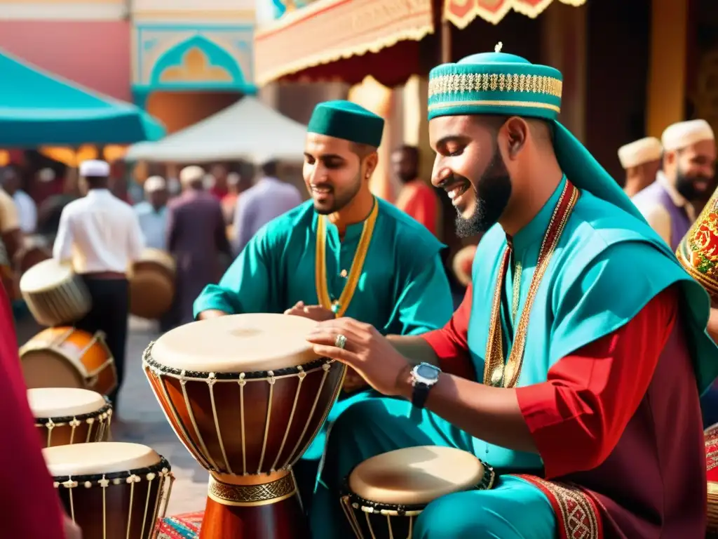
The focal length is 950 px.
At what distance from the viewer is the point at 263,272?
3.67m

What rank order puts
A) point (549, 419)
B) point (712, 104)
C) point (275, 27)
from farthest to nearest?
1. point (275, 27)
2. point (712, 104)
3. point (549, 419)

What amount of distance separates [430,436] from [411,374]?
2.29 feet

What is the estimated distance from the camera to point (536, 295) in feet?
7.95

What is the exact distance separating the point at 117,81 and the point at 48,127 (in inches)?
471

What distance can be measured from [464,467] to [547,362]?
351 mm

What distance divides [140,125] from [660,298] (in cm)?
756

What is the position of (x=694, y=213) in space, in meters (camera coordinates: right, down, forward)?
(2.14, -0.36, 6.04)

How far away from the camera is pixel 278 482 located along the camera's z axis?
2957 millimetres

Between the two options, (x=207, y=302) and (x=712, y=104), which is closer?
(x=207, y=302)

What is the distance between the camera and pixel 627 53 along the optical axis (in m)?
6.59

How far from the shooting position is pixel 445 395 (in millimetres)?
2229

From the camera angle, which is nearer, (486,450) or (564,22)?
(486,450)

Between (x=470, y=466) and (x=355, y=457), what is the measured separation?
58 cm

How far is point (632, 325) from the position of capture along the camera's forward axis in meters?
2.17

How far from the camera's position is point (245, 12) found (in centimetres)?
1973

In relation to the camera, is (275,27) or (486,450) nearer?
(486,450)

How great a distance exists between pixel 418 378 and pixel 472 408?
143 mm

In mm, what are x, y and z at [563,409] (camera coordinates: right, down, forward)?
(464, 318, 2152)

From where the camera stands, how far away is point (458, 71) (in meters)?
2.39

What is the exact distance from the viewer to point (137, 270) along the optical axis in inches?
381

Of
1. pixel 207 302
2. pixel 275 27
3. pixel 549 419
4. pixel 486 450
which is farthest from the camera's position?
pixel 275 27

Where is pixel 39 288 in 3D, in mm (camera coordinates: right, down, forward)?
(-2077, 125, 6164)
